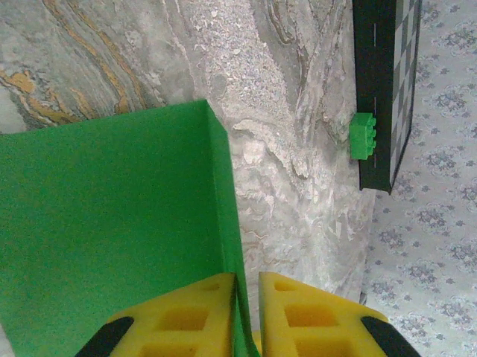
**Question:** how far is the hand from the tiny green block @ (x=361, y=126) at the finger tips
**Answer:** I estimate 29.7 cm.

